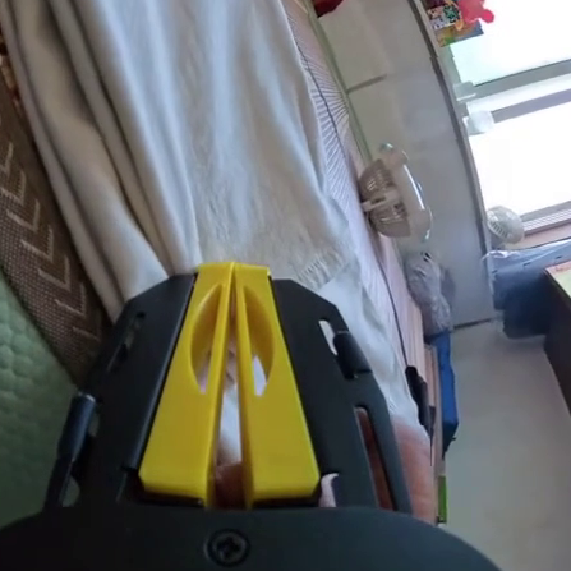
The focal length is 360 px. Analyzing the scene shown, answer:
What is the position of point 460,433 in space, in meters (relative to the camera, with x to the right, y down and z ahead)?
(1.180, 0.973, 2.160)

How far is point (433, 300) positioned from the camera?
2.339 m

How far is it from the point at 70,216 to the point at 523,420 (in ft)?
8.668

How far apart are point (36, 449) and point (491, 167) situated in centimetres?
315.4

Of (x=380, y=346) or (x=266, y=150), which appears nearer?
(x=266, y=150)

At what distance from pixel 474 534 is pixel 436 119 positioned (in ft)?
8.200

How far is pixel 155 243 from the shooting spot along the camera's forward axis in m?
0.184

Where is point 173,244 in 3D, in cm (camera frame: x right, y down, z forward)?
(-6.1, -2.2, 18.8)

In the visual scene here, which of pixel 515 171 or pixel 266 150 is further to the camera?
pixel 515 171

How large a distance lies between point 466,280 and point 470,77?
60.03 inches

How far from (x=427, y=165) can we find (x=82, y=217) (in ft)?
8.329

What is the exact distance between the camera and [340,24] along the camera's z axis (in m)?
1.982

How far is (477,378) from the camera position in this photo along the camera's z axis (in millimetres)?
2441

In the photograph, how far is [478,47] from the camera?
2.113 metres

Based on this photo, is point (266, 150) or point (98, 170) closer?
point (98, 170)

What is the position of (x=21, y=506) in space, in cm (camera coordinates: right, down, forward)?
(-12.5, 11.2, 12.6)

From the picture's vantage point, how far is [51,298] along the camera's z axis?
15.1cm

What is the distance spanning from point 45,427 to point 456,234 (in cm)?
277.3

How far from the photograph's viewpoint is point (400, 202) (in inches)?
51.81

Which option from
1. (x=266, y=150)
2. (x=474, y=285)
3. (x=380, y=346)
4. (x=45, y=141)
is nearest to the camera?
(x=45, y=141)

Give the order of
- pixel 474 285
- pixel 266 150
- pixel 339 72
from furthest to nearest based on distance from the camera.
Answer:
pixel 474 285 → pixel 339 72 → pixel 266 150

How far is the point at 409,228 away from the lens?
1331 mm

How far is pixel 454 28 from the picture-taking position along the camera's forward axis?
1.968m
